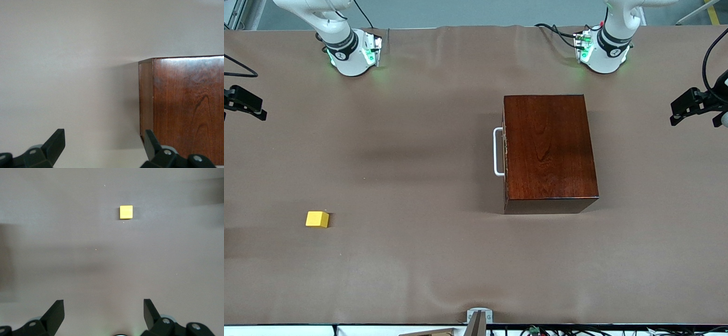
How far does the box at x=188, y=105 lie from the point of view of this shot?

Around 402 mm

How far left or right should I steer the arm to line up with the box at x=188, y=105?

Right by 236 mm

